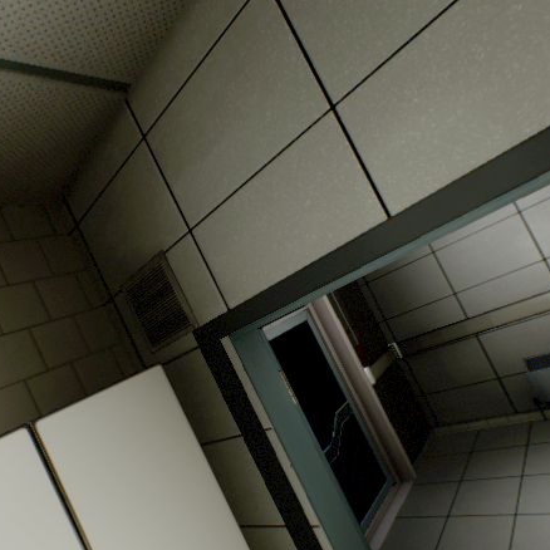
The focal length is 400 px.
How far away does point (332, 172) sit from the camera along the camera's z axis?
1417 millimetres

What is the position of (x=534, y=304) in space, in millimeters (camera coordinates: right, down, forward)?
(2407, 301, 3940)

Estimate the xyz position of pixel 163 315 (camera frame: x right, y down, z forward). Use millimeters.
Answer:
(-586, 220, 2052)

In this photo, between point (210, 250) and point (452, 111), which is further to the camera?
point (210, 250)

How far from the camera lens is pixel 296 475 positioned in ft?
5.83

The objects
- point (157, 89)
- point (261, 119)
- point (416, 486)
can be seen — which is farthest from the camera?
point (416, 486)

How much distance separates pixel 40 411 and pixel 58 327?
0.47 meters

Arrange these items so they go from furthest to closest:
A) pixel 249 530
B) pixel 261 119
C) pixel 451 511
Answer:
1. pixel 451 511
2. pixel 249 530
3. pixel 261 119

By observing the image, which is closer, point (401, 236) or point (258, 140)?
point (401, 236)

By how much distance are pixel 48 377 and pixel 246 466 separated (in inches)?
44.3

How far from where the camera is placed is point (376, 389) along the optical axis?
4212mm

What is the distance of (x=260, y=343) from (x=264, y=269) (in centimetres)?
49

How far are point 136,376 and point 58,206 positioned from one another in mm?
1359

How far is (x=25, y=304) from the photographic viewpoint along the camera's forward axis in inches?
80.9

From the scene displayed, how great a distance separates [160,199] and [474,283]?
3.47m

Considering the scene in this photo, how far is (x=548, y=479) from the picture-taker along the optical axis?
10.4ft

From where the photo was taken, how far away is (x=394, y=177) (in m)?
1.31

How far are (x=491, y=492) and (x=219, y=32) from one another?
3.76m

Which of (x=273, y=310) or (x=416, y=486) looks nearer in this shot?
(x=273, y=310)

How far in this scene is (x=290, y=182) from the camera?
1.51m

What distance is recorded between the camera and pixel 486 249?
4.12 m

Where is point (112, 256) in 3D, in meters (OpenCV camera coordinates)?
(-0.92, -0.09, 2.22)

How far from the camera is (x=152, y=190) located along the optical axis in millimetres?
1928
